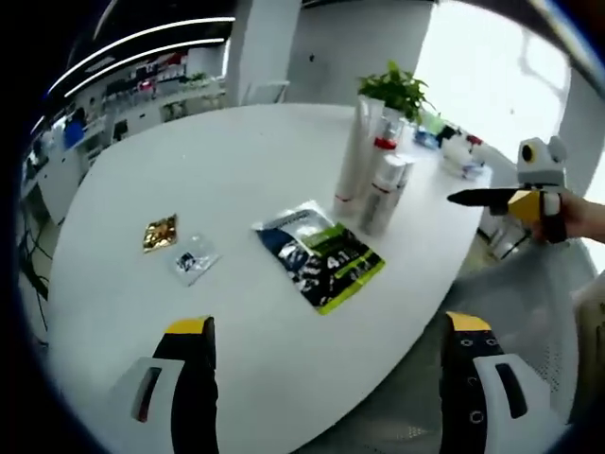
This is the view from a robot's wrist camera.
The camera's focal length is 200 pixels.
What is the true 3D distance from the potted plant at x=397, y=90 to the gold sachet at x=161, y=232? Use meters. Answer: About 1.018 meters, straight-line.
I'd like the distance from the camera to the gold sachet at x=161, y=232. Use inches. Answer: It's about 9.2 inches away.
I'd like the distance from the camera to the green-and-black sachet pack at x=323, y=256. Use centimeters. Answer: The depth is 25.7 centimeters.
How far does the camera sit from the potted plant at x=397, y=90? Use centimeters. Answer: Around 71.8 centimeters.
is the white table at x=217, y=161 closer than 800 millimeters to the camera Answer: yes
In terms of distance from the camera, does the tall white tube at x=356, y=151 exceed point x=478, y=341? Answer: yes
